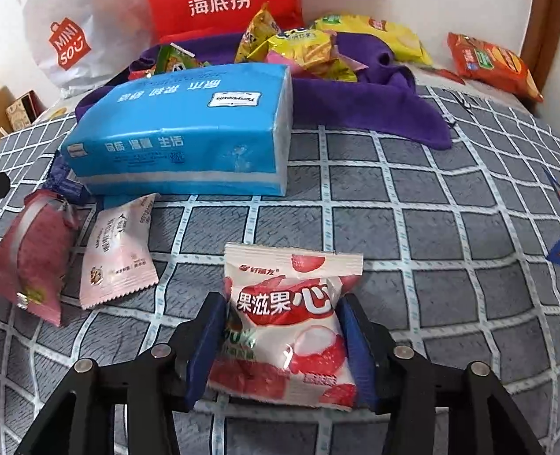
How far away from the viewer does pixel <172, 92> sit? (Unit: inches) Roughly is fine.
Roughly 6 inches
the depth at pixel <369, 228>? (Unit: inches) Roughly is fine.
Roughly 6 inches
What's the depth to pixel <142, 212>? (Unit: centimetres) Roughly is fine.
Roughly 14 centimetres
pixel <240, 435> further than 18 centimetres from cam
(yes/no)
No
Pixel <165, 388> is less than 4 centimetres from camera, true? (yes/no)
No
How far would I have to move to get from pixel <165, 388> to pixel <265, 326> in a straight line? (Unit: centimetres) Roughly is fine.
Roughly 5 centimetres
